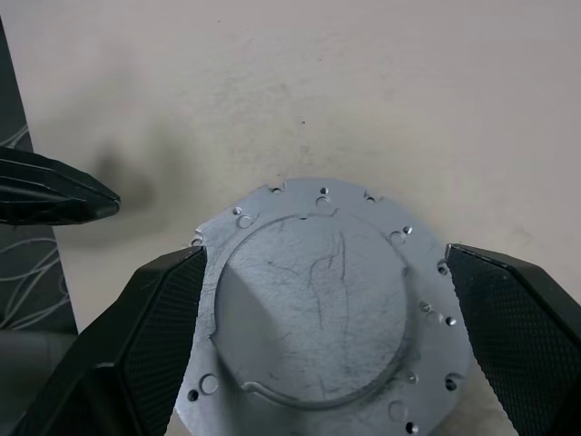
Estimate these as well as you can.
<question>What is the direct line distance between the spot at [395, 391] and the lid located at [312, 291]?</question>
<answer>~1.3 inches</answer>
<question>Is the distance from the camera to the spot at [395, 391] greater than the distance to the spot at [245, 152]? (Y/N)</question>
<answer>N</answer>
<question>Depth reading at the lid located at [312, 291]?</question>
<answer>~4.1 inches</answer>
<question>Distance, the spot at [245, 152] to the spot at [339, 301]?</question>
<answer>~5.1 inches</answer>
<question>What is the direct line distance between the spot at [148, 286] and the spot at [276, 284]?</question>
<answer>~1.7 inches</answer>
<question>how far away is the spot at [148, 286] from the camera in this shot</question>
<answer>~2.8 inches</answer>
